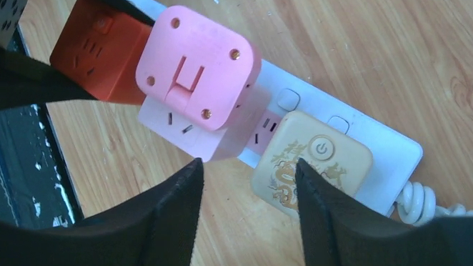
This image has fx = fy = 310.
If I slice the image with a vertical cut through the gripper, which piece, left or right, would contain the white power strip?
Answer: Right
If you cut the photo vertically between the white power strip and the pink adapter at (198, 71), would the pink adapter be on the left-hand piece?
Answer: Yes
